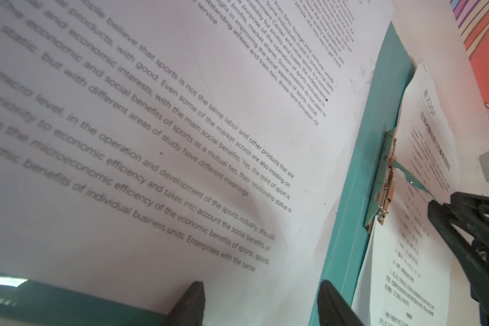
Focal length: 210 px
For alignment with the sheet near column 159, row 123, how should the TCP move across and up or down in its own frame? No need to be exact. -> left 4cm, up 7cm
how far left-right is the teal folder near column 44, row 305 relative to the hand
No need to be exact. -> left 7cm
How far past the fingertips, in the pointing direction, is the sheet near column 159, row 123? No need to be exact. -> 3cm
